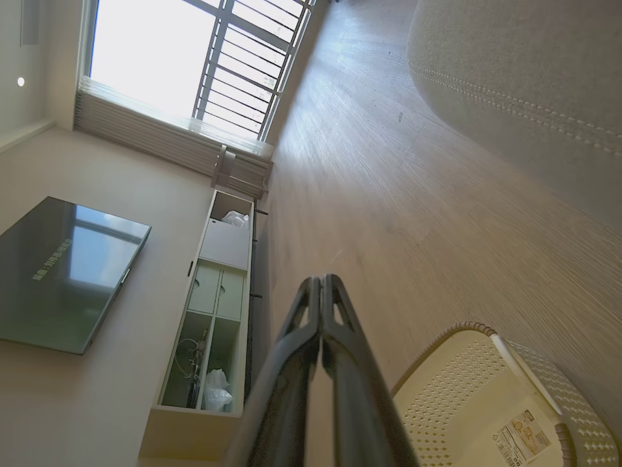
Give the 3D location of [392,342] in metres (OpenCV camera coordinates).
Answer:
(0.201, 0.268, 0.778)

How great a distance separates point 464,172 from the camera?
27.76 inches

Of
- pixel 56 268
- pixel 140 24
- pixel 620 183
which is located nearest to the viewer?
pixel 620 183

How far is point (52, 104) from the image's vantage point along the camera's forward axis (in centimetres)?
295.1

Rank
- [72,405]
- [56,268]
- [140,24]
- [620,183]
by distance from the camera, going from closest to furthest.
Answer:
1. [620,183]
2. [72,405]
3. [56,268]
4. [140,24]

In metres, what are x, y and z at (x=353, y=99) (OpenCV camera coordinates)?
(0.208, -0.651, 1.551)

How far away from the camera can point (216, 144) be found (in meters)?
3.259

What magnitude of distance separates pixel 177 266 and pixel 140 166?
1.402 meters

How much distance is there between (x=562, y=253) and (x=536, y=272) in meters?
0.048

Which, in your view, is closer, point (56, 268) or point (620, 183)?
point (620, 183)

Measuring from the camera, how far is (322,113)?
80.02 inches

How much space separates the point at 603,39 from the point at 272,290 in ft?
6.354

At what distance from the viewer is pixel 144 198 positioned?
2696 mm

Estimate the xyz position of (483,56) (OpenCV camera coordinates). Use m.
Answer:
(0.136, -0.139, 0.245)

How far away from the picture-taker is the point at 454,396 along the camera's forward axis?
480 millimetres

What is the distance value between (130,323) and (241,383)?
2.599ft

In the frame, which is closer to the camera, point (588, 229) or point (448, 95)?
point (448, 95)

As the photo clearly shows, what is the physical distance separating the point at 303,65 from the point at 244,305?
8.064 feet

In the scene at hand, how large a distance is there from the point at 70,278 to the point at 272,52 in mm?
2602

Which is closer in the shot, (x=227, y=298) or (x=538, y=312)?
(x=538, y=312)

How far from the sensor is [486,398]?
479mm

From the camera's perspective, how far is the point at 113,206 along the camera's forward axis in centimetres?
246.5

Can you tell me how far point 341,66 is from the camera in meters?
1.915
